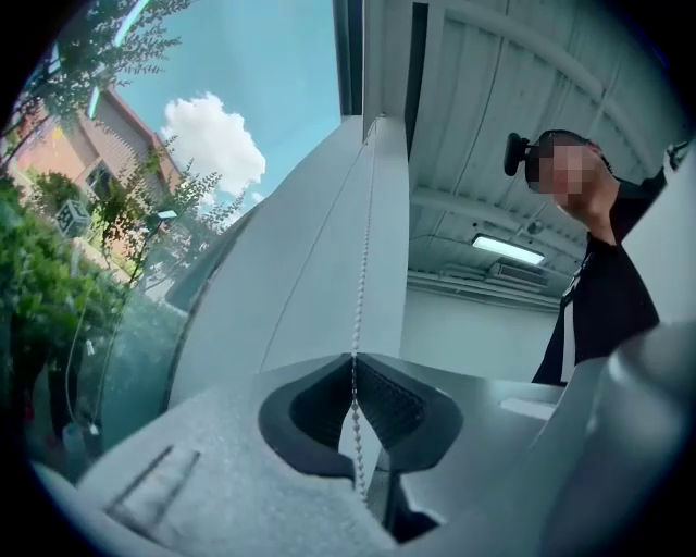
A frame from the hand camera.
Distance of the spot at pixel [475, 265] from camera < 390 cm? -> yes
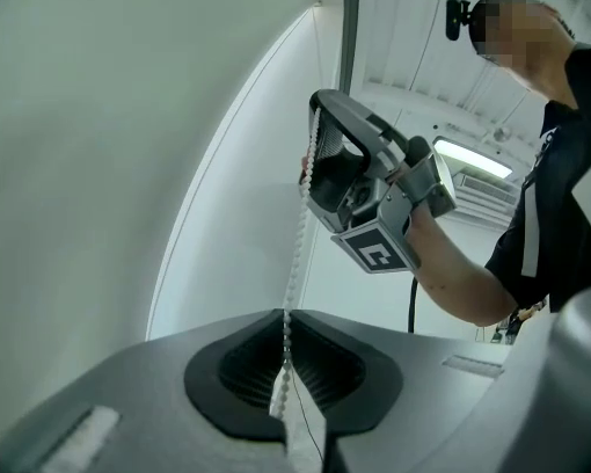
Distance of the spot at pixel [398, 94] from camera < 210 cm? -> yes
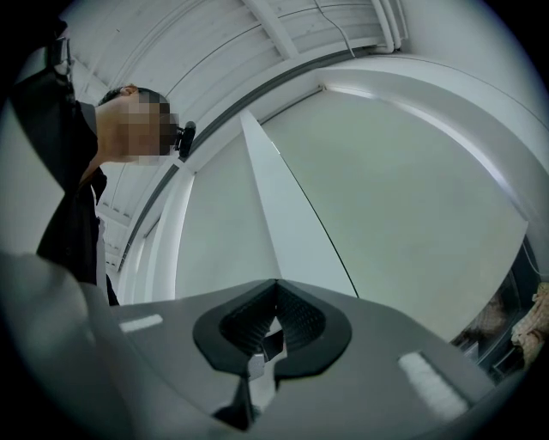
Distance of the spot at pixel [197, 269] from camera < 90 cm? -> yes
